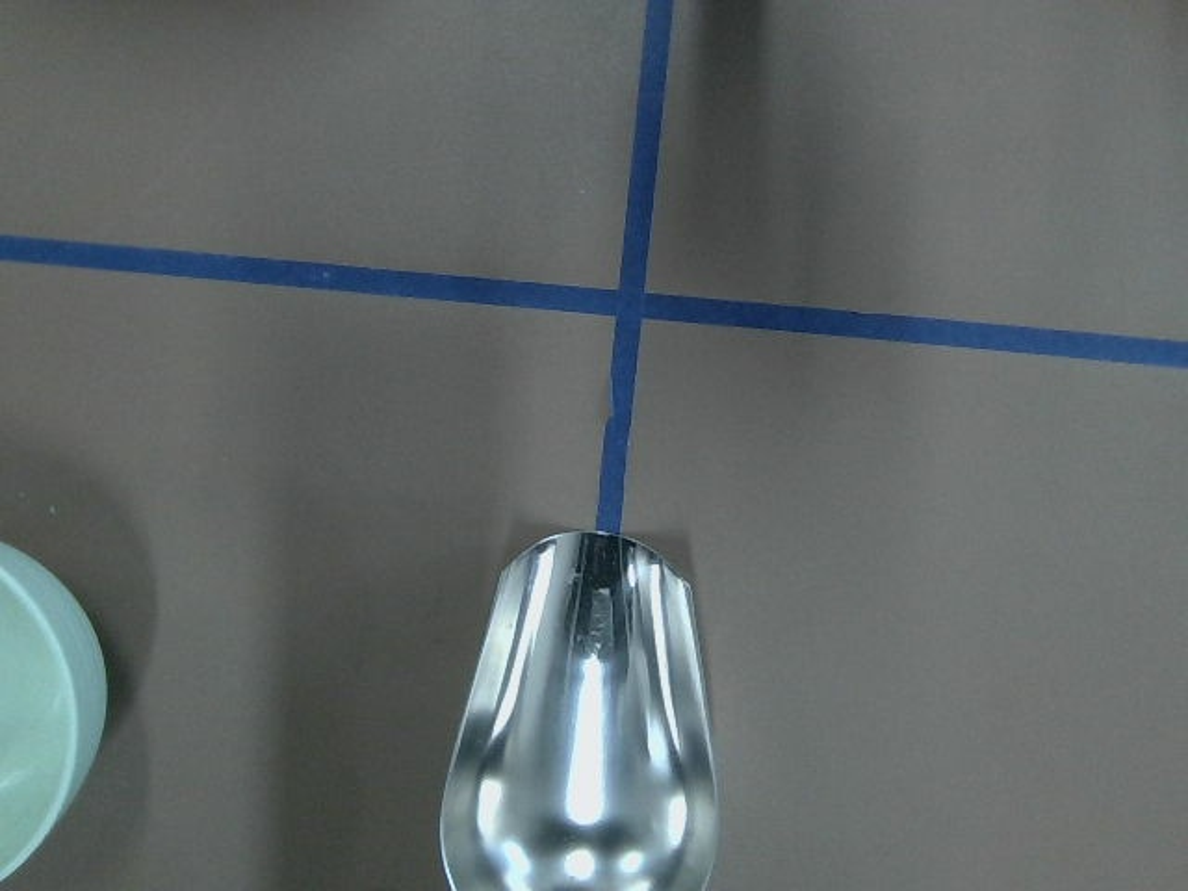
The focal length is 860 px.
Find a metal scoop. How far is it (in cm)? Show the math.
Pixel: (580, 787)
Opposite edges: (466, 711), (706, 711)
Size in the image = 706 - 466 = 240 px
Actual size ≈ 9.0 cm
Distance = focal length × actual size / size in the image = 860 × 9.0 / 240 = 32.2 cm
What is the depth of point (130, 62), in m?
0.33
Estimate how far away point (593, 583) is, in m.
0.33
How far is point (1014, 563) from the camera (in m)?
0.34
